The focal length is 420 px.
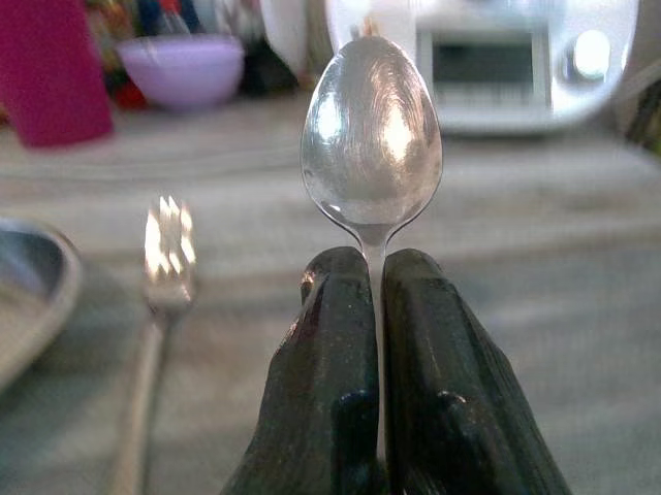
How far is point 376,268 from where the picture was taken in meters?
0.111

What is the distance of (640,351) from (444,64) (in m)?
0.302

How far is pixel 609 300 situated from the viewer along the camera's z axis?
0.698ft

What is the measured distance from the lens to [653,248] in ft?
0.840

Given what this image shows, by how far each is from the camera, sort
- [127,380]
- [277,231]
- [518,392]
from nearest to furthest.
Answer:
[518,392] < [127,380] < [277,231]

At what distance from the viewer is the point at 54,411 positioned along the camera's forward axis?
155mm

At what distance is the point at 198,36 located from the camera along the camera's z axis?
57.4 centimetres

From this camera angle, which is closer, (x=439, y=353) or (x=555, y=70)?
(x=439, y=353)

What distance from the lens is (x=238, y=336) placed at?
0.190 m

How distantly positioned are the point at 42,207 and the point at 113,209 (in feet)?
0.178

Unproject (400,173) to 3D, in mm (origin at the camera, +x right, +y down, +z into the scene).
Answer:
(20, -19, 118)

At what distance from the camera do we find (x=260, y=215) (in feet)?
0.954

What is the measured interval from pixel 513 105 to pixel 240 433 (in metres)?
0.366

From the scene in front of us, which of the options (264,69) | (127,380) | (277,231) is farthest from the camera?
(264,69)

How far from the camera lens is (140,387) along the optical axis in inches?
6.49

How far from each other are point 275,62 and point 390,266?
52.9 centimetres

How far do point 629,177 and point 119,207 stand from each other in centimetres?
41.3

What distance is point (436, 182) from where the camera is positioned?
12.2 centimetres

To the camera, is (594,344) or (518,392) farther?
(594,344)

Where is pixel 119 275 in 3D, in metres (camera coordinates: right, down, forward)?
(-0.115, 0.019, 0.226)

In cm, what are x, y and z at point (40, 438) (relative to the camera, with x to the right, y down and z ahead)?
(-10.2, 7.0, 14.6)

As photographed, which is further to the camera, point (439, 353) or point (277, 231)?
point (277, 231)

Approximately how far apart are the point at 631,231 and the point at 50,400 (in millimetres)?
334
